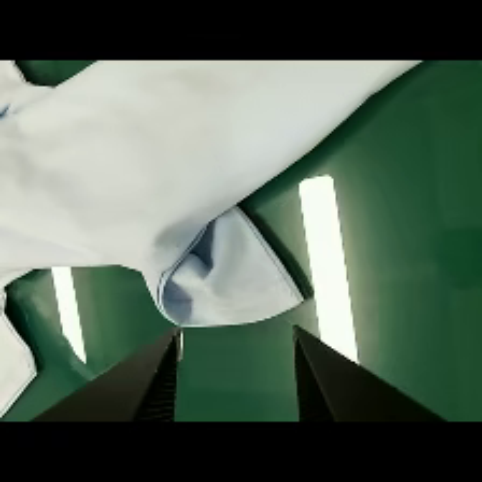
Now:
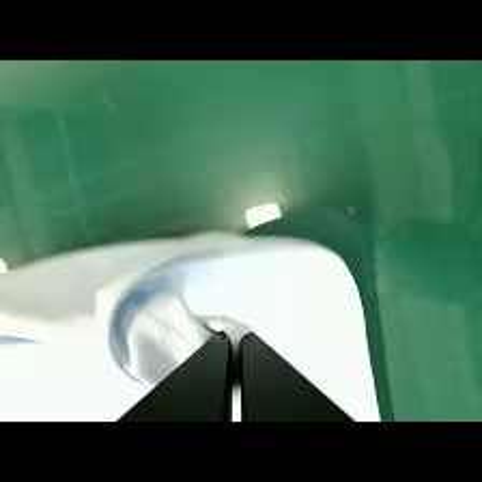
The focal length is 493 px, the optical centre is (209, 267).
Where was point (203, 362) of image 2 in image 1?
on the gripper
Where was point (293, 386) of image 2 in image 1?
on the gripper
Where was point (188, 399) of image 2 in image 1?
on the gripper
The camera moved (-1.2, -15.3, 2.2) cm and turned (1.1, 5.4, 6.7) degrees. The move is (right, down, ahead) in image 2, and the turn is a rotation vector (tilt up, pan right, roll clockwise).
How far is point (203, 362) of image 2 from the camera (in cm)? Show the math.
Match in image 1: it moves with the camera, so can't triangulate
Depth ≈ 13.5 cm
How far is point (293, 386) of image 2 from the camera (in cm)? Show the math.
Match in image 1: it moves with the camera, so can't triangulate
Depth ≈ 12.1 cm
